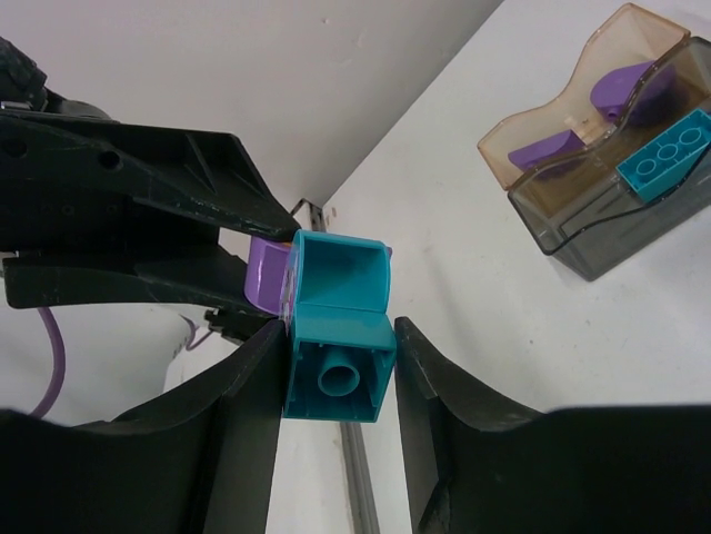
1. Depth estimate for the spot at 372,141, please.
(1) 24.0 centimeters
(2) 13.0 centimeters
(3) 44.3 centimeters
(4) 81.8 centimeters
4
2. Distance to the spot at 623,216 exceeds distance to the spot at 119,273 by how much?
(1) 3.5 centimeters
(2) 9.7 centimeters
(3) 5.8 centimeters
2
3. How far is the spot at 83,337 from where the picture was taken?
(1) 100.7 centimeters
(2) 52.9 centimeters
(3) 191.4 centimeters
1
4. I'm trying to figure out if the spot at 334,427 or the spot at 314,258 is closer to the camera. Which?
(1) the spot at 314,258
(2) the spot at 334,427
1
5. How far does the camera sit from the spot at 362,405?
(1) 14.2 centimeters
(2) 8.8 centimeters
1
